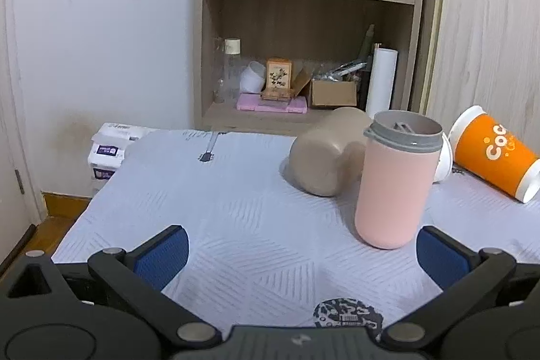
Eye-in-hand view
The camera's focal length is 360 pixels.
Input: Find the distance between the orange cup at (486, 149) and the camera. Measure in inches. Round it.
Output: 16 inches
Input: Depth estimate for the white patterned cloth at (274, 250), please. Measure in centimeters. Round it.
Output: 29 centimeters
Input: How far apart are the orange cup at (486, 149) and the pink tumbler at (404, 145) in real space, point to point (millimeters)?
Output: 226 millimeters
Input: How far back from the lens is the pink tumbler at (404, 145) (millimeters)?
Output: 256 millimeters
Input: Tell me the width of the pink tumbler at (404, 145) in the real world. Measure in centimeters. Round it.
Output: 6 centimeters
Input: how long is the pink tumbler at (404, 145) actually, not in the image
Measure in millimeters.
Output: 123 millimeters
